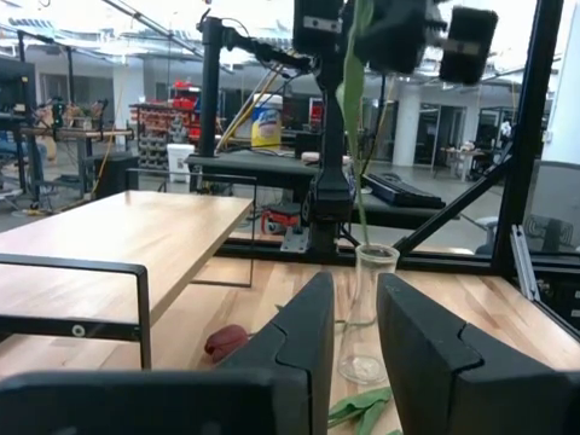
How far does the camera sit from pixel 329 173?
722 millimetres

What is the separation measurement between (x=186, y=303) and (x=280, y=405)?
0.579m

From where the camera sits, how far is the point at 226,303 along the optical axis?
58.7 centimetres

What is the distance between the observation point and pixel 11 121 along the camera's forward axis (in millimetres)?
3405

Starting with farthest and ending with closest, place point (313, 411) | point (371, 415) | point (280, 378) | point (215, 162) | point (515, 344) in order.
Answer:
1. point (215, 162)
2. point (515, 344)
3. point (371, 415)
4. point (313, 411)
5. point (280, 378)

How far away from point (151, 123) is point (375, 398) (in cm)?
368.3

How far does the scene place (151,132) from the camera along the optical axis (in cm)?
367.1

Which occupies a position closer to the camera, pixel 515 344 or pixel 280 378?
pixel 280 378

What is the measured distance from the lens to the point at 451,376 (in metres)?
0.057

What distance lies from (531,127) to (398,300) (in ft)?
2.452

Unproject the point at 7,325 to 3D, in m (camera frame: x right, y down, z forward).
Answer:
(-0.179, 0.069, 0.260)

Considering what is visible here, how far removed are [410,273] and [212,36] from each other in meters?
0.767

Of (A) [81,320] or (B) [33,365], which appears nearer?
(A) [81,320]

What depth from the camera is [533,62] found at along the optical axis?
650 mm

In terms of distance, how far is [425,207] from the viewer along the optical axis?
1017 millimetres

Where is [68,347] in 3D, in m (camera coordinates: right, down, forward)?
(-0.249, 0.147, 0.458)

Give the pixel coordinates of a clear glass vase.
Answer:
(366, 302)

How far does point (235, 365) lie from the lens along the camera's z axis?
5.9 centimetres
